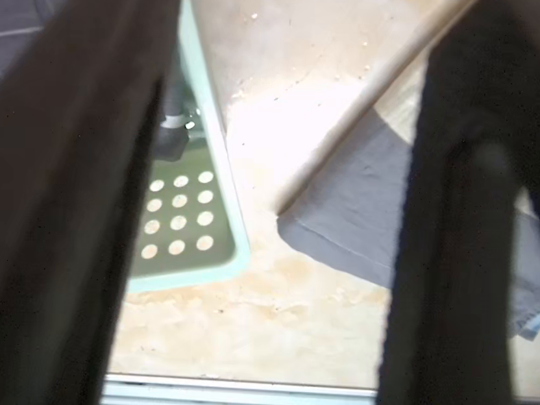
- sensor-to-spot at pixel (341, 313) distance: 14.8 in.
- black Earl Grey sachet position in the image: Not in the image.
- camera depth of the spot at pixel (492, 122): 3.2 in.
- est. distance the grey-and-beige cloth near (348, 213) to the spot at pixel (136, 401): 11.7 in.
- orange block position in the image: Orange block not visible.
